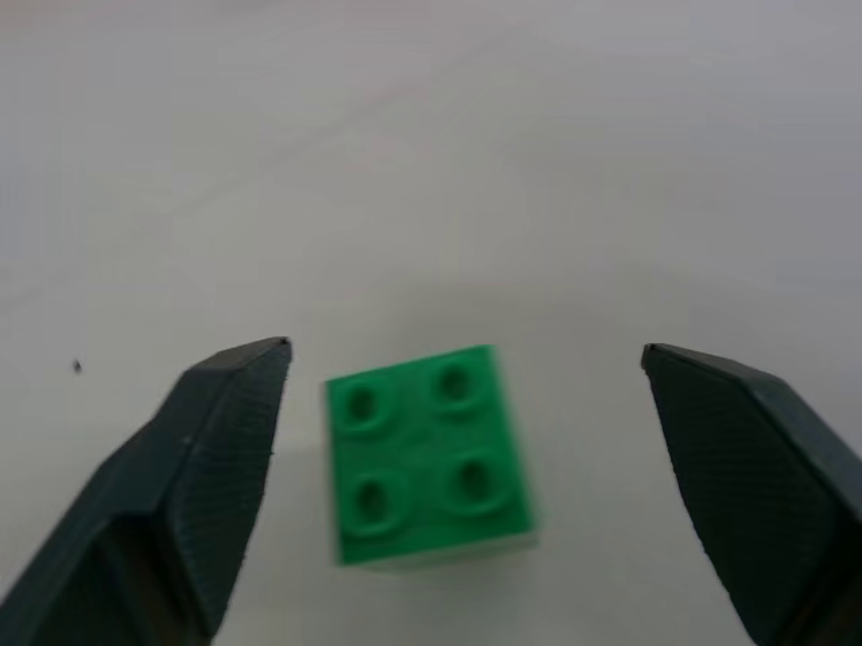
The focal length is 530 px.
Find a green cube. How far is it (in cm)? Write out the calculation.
Pixel: (430, 454)
Opposite edges: (397, 365), (440, 554)
Apparent span = √((440 − 397)² + (554 − 365)²) = 194 px
Physical span ≈ 3.6 cm
Depth = focal length × physical span / apparent span = 530 × 3.6 / 194 = 9.8 cm
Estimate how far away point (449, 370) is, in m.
0.103
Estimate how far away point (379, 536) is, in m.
0.087
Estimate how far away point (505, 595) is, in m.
0.088
